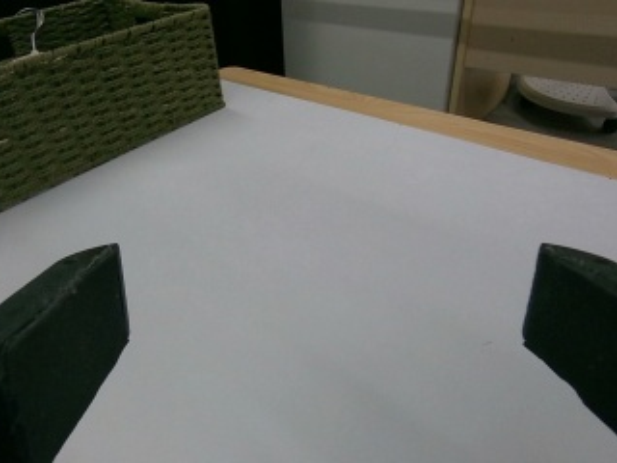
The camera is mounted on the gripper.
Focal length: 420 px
What depth does the camera see point (x=74, y=207) at?
Options: 56.3 centimetres | 26.0 centimetres | 83.0 centimetres | 38.3 centimetres

38.3 centimetres

From the camera, how far is point (x=575, y=280)?
Options: 8.1 centimetres | 4.6 centimetres | 14.2 centimetres

8.1 centimetres

depth of point (x=386, y=155)
Options: 77.6 centimetres | 41.7 centimetres

41.7 centimetres

Could you work out the distance between point (x=26, y=303) and point (x=434, y=132)?
Options: 24.0 centimetres | 96.2 centimetres | 48.1 centimetres

48.1 centimetres

Is distance camera to point (x=388, y=373) smaller than 10 centimetres?
Options: No | Yes

No

Along the viewing direction, how far away is point (x=166, y=159)?
Options: 44.2 centimetres | 22.6 centimetres

44.2 centimetres

What distance is point (x=26, y=303) from the camera at?
Options: 6.5 centimetres | 11.7 centimetres | 3.6 centimetres | 20.9 centimetres

6.5 centimetres

